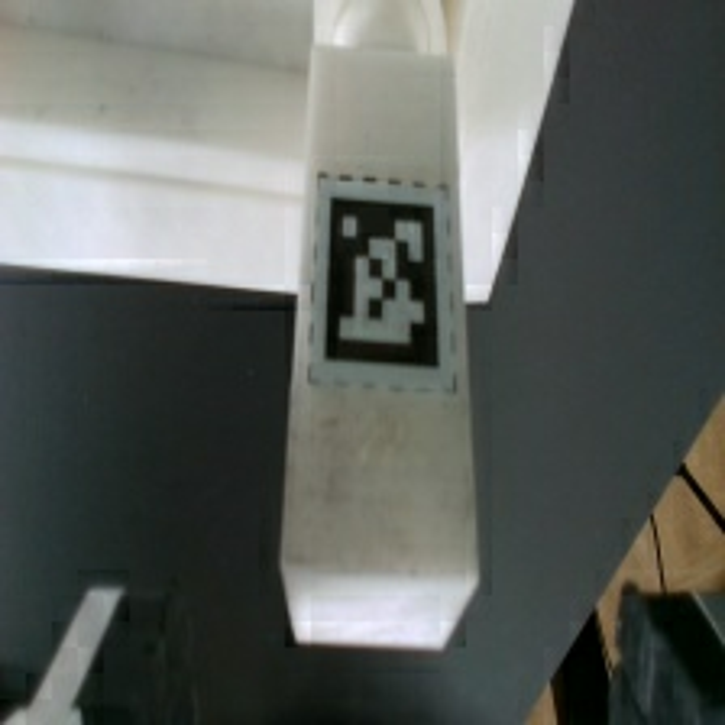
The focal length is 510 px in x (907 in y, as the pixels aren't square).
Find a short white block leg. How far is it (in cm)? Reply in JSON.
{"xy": [380, 529], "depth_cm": 7.9}
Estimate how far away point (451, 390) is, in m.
0.09
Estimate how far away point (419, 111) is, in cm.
10.2
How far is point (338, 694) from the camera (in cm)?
37.3
